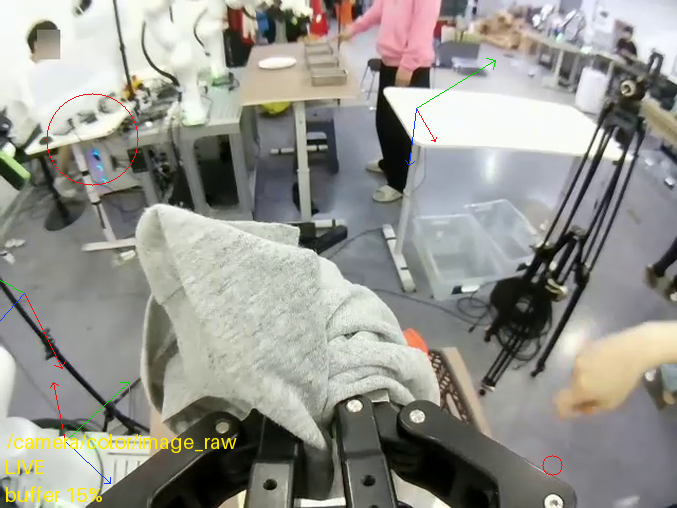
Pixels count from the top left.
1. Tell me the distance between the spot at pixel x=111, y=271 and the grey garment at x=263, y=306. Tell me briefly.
2.36 meters
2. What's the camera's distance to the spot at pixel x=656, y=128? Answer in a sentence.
The spot at pixel x=656, y=128 sits about 2.88 meters away.
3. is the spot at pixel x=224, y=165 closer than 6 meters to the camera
Yes
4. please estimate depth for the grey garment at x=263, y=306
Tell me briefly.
Roughly 0.10 meters from the viewpoint.
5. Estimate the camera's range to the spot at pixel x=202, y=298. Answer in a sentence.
I'd estimate 0.10 meters.
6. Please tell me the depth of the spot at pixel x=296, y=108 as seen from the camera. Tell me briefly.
About 1.78 meters from the camera.
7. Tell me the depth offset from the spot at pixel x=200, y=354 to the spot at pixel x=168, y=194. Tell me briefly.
Around 2.05 meters deeper.
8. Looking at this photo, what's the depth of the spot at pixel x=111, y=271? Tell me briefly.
About 2.04 meters from the camera.
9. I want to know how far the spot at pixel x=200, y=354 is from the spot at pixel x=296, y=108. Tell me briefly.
1.85 meters or so.
